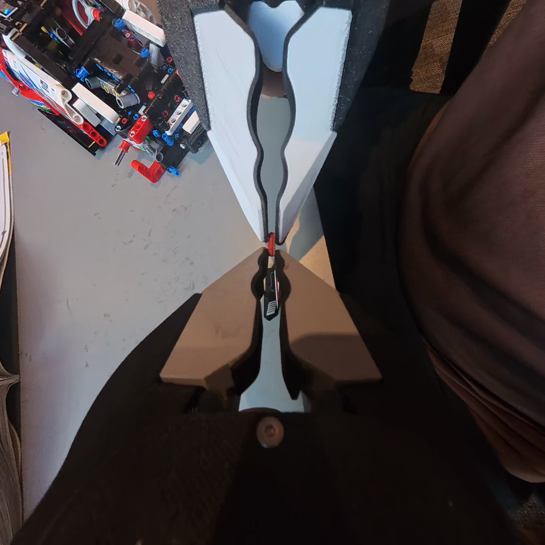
Operator: what is distance of point (243, 218) to the camera
Use millimeters.
Robot: 187
Operator: How far is point (243, 218) located from point (176, 8) (millimeters)?
Robot: 114
Operator: So how far away from us is point (176, 8) in this picture (millimeters)?
Robot: 93
Operator: depth of point (138, 286)
Use millimeters.
Robot: 194
